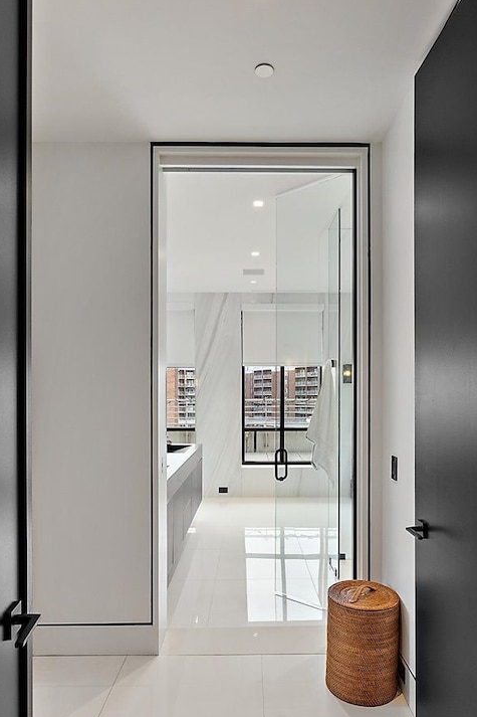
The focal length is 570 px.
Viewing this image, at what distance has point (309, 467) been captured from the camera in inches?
133

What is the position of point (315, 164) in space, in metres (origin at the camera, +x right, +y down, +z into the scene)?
(0.40, -1.00, 3.04)

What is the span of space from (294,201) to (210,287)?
360 cm

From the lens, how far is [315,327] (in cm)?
333

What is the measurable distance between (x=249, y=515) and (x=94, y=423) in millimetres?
3648

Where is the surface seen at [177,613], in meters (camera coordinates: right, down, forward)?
(-0.37, 1.55, 3.37)

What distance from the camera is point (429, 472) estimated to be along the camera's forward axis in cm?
203

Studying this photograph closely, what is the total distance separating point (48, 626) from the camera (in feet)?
9.34

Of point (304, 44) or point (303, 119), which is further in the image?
point (303, 119)

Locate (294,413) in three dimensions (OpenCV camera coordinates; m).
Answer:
(0.37, 0.36, 3.68)

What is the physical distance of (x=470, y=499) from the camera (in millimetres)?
1647

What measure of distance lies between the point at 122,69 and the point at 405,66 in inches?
43.5

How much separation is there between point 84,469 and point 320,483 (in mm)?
1335

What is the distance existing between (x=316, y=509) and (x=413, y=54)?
231cm

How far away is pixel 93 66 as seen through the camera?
2295 mm

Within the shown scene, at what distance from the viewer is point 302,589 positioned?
3.43m

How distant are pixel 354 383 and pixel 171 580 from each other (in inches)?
79.9

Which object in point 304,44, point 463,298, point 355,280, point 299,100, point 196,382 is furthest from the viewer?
point 196,382

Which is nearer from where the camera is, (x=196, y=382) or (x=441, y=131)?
(x=441, y=131)

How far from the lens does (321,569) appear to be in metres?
3.26

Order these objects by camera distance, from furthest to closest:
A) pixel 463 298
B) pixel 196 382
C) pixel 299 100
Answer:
pixel 196 382 → pixel 299 100 → pixel 463 298

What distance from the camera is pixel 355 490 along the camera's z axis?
296 cm

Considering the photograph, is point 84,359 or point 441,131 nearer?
point 441,131
